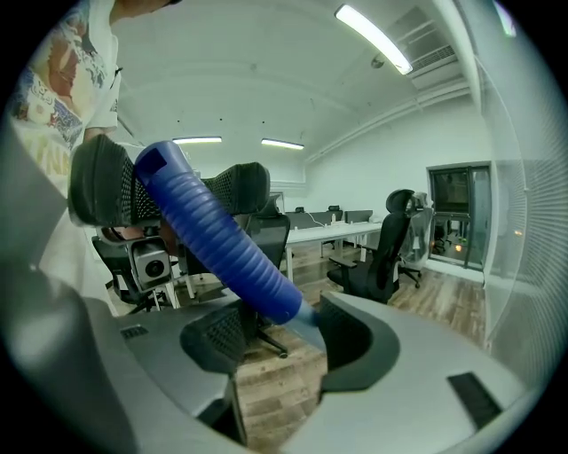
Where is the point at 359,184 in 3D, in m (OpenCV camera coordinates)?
(2.064, -1.196, 3.405)

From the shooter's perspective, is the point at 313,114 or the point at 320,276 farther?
the point at 313,114

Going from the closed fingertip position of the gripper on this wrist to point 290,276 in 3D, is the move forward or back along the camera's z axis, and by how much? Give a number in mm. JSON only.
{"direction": "forward", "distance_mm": 1515}

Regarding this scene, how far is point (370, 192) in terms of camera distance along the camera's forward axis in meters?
3.140

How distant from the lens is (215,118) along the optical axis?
2923mm

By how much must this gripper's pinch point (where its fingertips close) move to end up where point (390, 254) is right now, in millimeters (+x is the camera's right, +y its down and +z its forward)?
(1053, 223, 1025)

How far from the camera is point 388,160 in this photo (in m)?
2.537

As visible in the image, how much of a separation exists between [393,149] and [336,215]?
2504 millimetres

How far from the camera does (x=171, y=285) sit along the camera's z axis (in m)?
1.132

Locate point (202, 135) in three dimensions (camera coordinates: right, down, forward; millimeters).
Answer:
(-2804, -3104, 3559)

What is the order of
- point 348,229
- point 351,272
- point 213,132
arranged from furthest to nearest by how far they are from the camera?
point 213,132, point 348,229, point 351,272

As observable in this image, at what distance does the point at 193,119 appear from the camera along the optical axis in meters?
2.722

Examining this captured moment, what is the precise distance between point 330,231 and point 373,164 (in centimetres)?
248.6

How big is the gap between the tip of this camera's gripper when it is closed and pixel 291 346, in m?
1.416

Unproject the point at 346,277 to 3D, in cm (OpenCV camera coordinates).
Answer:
(55.1, 45.6, 112.9)

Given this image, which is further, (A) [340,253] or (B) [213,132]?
(B) [213,132]

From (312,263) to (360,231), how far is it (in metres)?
1.432

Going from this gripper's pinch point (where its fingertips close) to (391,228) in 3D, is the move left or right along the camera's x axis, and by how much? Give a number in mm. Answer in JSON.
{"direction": "right", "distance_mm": 767}

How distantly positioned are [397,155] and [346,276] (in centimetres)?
309.3

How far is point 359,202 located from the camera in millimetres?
3498

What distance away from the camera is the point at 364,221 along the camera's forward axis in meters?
2.956

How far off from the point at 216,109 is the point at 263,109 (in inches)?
49.25

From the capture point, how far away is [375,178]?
2.936 m

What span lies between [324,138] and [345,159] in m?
1.391

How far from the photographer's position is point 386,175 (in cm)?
265.9

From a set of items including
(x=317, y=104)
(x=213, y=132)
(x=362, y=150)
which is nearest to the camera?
(x=317, y=104)

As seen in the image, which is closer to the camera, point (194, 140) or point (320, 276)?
point (320, 276)
